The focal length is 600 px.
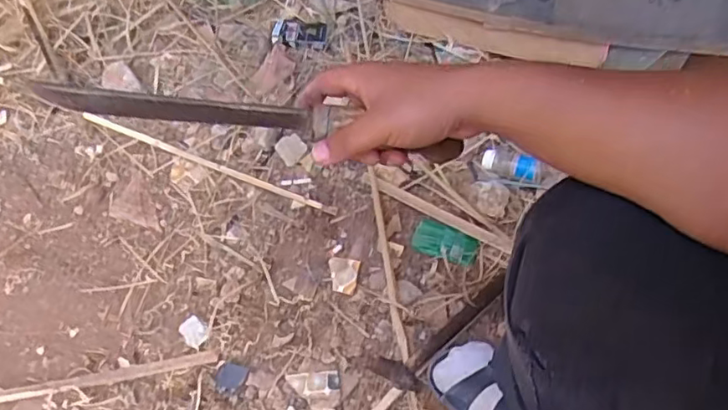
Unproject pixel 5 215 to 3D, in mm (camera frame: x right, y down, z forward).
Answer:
(-625, 18, 1042)

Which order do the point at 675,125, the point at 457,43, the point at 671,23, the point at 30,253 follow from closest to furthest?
the point at 675,125 → the point at 671,23 → the point at 30,253 → the point at 457,43

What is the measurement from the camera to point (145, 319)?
90.2 cm

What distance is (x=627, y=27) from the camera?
958 millimetres

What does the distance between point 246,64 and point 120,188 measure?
32.9cm

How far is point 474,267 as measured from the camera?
919 millimetres

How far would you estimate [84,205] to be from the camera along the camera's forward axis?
3.431 ft

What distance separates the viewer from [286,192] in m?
1.018

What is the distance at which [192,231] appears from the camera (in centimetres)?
95.8

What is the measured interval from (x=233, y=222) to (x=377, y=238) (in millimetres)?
242

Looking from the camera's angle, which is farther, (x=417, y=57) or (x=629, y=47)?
(x=417, y=57)

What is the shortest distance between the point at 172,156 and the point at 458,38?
56.1 centimetres

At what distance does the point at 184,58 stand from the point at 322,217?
47.0 cm

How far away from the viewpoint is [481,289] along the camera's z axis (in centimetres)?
87.1

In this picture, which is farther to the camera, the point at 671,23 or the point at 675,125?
the point at 671,23

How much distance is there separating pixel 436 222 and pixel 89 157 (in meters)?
0.649

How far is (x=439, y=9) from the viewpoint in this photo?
1.066 m

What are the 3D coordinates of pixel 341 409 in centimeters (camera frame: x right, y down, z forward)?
(-2.9, 27.2, 79.4)

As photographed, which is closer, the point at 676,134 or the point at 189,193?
the point at 676,134

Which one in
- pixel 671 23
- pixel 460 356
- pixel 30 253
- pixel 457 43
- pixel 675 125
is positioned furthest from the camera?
pixel 457 43

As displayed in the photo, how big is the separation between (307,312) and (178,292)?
20.9 cm

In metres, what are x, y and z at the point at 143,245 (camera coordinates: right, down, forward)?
(-0.362, 0.067, 0.979)

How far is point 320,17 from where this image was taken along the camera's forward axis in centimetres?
120.0
